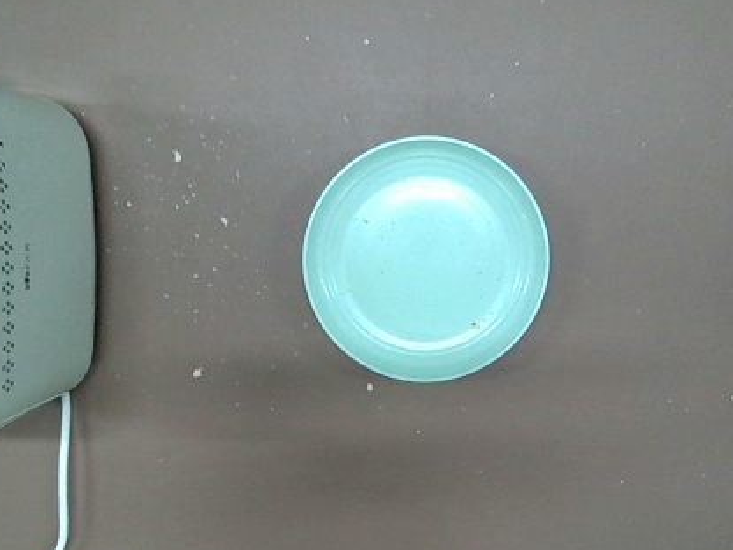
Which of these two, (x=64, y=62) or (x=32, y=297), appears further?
(x=64, y=62)

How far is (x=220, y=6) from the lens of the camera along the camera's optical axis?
0.56 metres

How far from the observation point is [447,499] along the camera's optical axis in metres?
0.59

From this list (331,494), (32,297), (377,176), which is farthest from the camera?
(331,494)

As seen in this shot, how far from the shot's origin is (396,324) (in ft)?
1.88

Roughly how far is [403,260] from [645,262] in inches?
7.92

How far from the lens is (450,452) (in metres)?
0.59

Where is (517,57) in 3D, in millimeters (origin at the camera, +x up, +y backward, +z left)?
(173, -553, -120)

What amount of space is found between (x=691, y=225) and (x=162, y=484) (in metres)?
0.51

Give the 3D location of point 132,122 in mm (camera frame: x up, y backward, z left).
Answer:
(126, -574, 193)

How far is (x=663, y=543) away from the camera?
58.5 cm

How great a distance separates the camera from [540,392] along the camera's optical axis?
0.58 m

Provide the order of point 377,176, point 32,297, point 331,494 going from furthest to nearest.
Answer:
point 331,494
point 377,176
point 32,297

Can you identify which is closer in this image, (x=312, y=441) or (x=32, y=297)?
(x=32, y=297)

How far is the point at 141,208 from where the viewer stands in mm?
580

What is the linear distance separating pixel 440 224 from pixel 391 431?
18.4 cm

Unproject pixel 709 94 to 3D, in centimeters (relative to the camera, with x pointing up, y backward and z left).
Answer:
(14.4, -54.8, -27.3)

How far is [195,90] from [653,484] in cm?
51.4

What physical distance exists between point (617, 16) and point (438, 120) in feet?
0.53

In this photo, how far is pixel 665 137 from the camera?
0.55 m

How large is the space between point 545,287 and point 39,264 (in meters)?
0.39

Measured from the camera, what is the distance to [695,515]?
58.1cm

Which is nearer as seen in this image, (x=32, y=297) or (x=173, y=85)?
(x=32, y=297)
